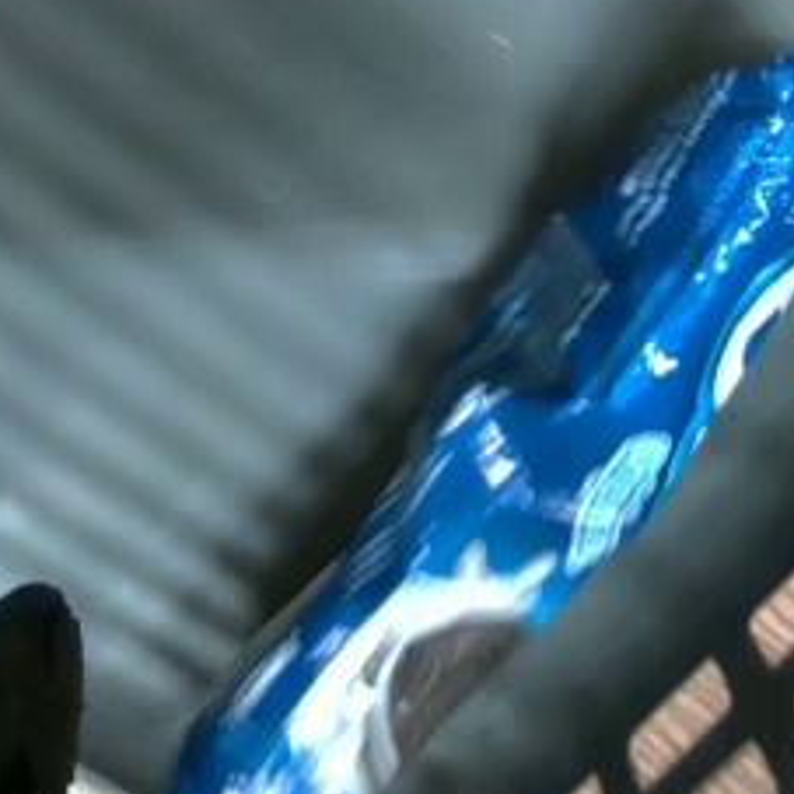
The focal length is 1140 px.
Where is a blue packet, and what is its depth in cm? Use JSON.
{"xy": [610, 348], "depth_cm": 17.8}
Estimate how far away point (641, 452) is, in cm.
18.2
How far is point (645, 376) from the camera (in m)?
0.178
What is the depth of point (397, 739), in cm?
19.7
